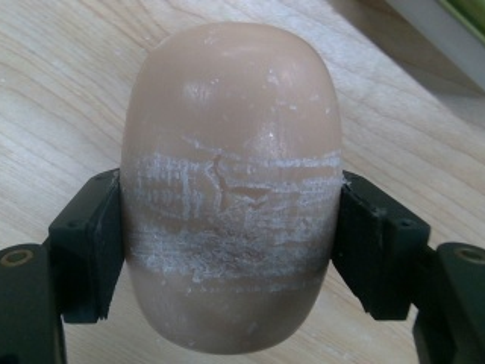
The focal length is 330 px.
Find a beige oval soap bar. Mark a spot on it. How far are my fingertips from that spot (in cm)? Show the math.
Where the fingertips would meet: pixel (231, 200), depth ≈ 11.2 cm
Beige oval soap bar: pixel (231, 172), depth ≈ 6.6 cm
Ahead = object depth - fingertip depth = 6.6 - 11.2 = -4.6 cm
Right of the fingertips ≈ -0.4 cm
Down from the fingertips ≈ -0.8 cm
Straight-line distance = √(ahead² + right² + down²) = √((-4.6)² + (-0.4)² + (-0.8)²) = 4.7 cm
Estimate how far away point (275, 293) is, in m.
0.073
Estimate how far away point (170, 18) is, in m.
0.114
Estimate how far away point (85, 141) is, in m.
0.128
